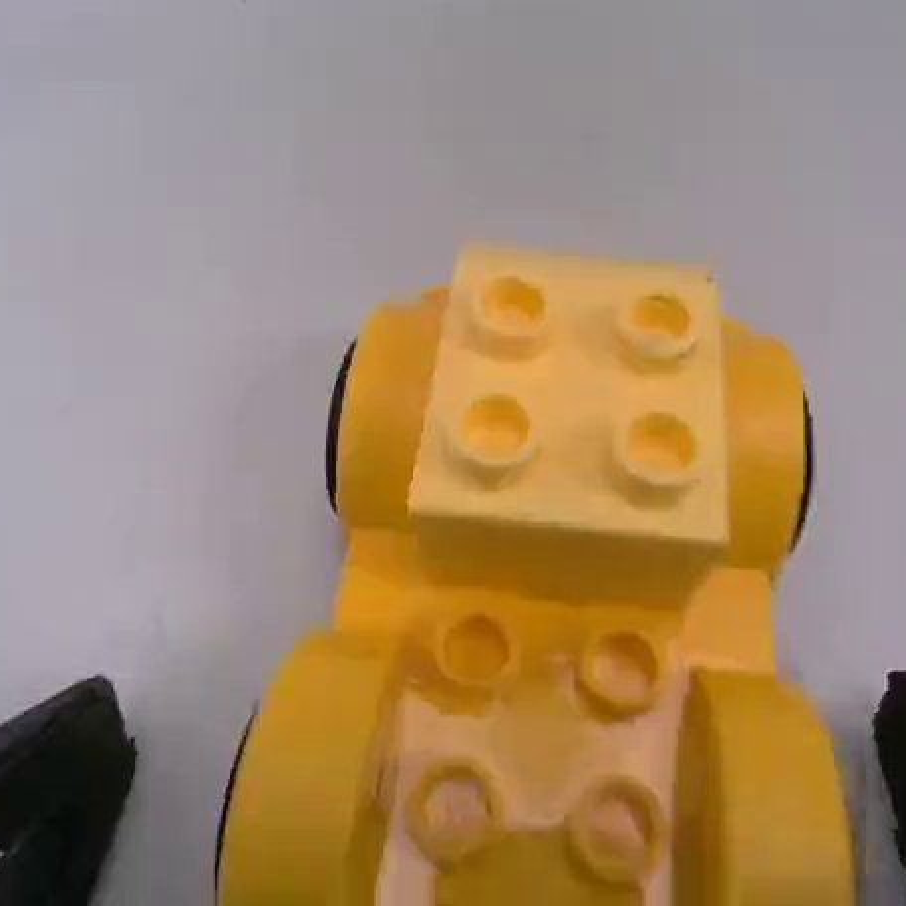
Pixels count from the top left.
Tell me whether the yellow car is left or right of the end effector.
left
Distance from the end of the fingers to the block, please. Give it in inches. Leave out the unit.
1.6
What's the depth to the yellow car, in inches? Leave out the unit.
2.6
